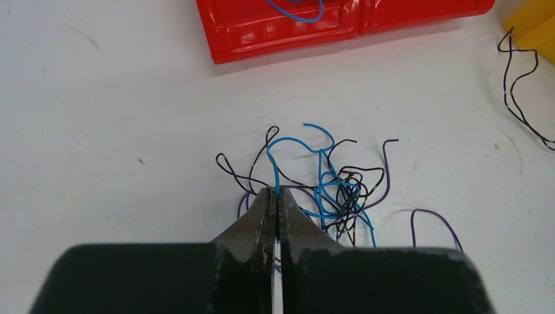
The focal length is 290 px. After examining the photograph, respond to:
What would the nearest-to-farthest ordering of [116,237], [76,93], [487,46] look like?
[116,237], [76,93], [487,46]

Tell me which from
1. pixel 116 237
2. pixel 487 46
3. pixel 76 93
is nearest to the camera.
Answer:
pixel 116 237

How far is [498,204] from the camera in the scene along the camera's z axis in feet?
0.769

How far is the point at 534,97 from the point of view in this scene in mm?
254

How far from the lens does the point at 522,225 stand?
0.231 metres

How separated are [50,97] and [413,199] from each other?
1.054 feet

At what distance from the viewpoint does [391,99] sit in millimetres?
250

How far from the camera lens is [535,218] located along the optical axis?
0.764 feet

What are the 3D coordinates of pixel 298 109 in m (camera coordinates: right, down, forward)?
(0.018, -0.045, 0.246)

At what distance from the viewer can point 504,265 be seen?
0.225 metres

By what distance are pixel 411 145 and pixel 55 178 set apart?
0.982 feet

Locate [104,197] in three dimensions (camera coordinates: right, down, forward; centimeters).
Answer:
(-14.0, 2.9, 22.6)

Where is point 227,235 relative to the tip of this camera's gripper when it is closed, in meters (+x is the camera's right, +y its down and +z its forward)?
(-0.014, 0.004, -0.065)

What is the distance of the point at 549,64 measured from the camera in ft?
0.856

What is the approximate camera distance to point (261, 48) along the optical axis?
0.221 m

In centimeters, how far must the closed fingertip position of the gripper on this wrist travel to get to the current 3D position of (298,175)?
8.8

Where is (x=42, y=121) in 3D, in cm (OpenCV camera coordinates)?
(-19.9, -3.5, 23.6)

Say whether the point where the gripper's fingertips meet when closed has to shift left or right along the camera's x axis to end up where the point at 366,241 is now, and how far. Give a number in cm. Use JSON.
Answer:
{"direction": "right", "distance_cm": 7.3}

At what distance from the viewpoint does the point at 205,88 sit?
9.69 inches

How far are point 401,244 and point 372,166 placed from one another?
67 mm

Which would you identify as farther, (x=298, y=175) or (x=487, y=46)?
(x=487, y=46)

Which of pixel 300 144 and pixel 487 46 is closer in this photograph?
pixel 300 144

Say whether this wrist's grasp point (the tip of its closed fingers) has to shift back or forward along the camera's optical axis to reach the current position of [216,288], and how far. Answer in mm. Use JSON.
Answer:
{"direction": "back", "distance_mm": 116}

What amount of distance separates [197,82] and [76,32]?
12.2 cm

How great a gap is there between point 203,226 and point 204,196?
0.078 feet

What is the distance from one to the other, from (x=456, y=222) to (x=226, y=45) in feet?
0.772

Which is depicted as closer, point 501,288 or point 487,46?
point 501,288
